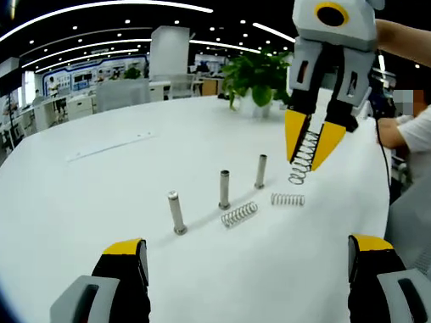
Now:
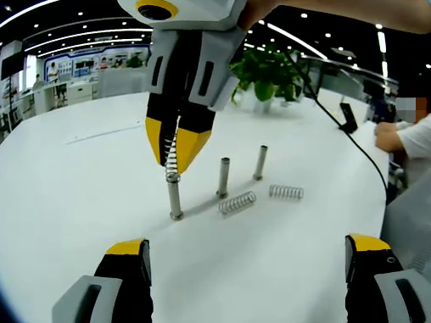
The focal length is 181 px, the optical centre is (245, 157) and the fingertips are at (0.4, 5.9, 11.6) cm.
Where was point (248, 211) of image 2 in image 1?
[250, 222]
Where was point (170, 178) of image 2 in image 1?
[171, 195]
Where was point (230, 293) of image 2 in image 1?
[235, 303]
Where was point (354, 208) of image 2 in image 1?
[356, 211]
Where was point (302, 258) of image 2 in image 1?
[305, 265]
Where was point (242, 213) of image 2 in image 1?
[244, 223]
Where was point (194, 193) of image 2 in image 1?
[196, 207]
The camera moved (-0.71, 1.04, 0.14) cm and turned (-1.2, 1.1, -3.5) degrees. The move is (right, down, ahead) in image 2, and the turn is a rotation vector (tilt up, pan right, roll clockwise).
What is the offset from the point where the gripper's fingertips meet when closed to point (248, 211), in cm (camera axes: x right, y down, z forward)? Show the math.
Match in image 1: (250, 222)
Lens distortion: small
Corrected for the turn = (250, 222) rotated by (1.2, -1.1, 3.5) degrees = (243, 218)
Shift in y = 218 − 211 = 7 px, too small to triangulate
Estimated depth ≈ 23.3 cm
Right of the camera ≈ 0.4 cm
Down from the camera ≈ 7.3 cm
Offset = (right, down, depth) − fingertips = (0.4, 7.3, 23.3) − (0.4, 5.9, 11.6) = (0.0, 1.4, 11.7) cm
Would closing now pinch that exact spot? no
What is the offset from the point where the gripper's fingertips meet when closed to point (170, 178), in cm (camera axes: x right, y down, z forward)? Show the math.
Match in image 1: (171, 195)
Lens distortion: small
Corrected for the turn = (171, 195) rotated by (1.2, -1.1, 3.5) degrees = (165, 187)
Shift in y = 187 − 178 = 9 px, too small to triangulate
Estimated depth ≈ 17.2 cm
Right of the camera ≈ -7.6 cm
Down from the camera ≈ 2.2 cm
Offset = (right, down, depth) − fingertips = (-7.6, 2.2, 17.2) − (0.4, 5.9, 11.6) = (-8.0, -3.7, 5.6) cm
Would closing now pinch that exact spot? no
